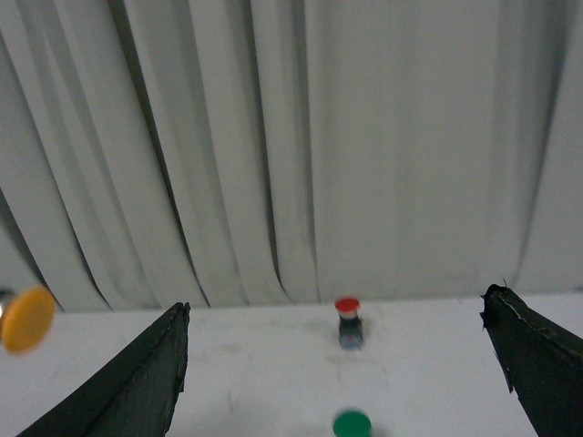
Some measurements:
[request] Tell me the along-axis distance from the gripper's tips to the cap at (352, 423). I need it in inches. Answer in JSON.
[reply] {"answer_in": 4.9}
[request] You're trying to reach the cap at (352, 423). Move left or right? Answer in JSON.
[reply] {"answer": "right"}
